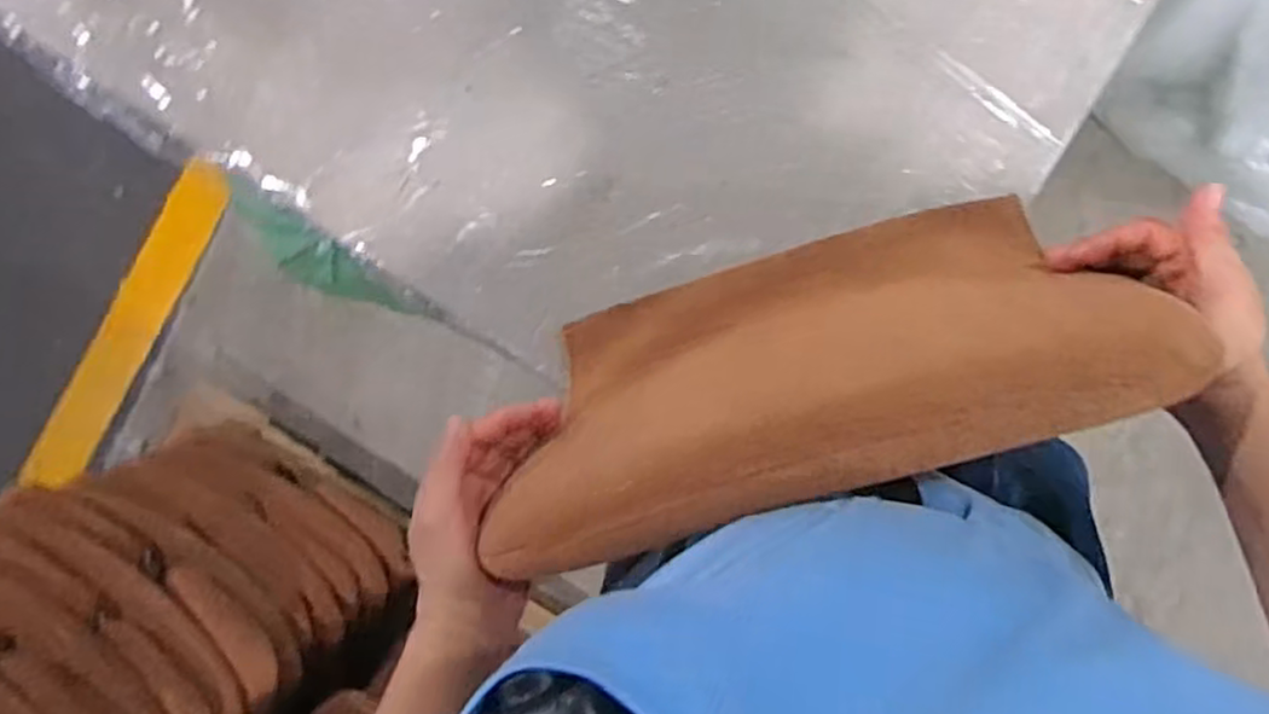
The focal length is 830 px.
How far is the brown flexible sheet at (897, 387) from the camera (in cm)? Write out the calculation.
Endpoints: (477, 543), (1219, 339)
Real size ≈ 48.7 cm
Apparent size = √((1219 - 477)² + (543 - 339)²) = 770 px
Distance = focal length · real size / apparent size = 830 · 48.7 / 770 = 52.5 cm
